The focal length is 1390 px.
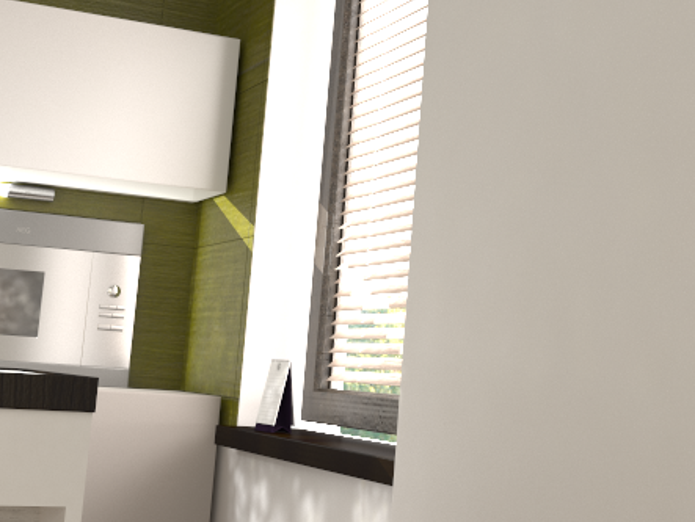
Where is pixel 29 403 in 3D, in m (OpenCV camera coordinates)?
(-0.47, 0.21, 2.17)

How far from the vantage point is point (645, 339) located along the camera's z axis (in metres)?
1.73

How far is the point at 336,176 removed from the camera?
3.61 meters

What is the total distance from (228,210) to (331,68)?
0.50 m

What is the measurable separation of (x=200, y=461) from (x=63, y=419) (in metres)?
1.49

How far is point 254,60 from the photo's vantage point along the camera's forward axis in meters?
3.79

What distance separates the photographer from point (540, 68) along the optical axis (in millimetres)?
2050

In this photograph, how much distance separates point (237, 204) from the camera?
3797 millimetres

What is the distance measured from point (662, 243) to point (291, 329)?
80.3 inches

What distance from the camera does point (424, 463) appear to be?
229 cm

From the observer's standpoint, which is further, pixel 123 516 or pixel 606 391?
pixel 123 516

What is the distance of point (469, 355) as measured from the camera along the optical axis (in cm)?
218

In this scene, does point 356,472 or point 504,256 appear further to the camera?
point 356,472

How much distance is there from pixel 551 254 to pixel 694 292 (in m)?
0.36

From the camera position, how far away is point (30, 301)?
397cm

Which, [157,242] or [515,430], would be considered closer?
[515,430]

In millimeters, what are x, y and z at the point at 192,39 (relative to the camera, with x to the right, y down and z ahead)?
(-423, -606, 3835)

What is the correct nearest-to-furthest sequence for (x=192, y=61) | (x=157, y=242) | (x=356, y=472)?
(x=356, y=472), (x=192, y=61), (x=157, y=242)

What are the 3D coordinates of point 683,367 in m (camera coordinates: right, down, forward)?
(0.40, 0.13, 1.65)

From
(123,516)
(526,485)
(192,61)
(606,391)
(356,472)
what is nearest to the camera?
(606,391)

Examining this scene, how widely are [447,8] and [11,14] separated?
1.66m

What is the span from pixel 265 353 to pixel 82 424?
4.74ft

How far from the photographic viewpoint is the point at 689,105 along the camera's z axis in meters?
1.68
